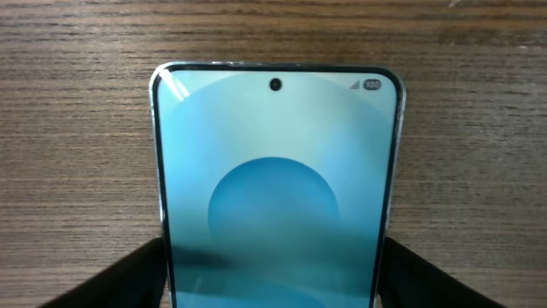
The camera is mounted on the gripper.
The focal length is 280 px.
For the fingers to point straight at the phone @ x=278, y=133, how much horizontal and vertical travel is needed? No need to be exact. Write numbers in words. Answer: zero centimetres to the right / four centimetres up
